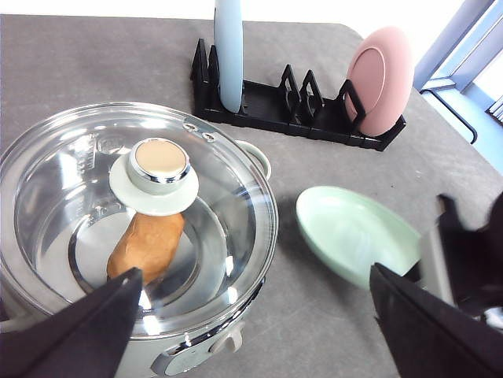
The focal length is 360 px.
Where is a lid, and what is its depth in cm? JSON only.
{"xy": [65, 220], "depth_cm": 37.3}
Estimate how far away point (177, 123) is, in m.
0.390
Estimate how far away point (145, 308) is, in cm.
37.0
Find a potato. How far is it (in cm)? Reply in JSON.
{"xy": [147, 246], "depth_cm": 33.1}
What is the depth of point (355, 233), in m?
0.522
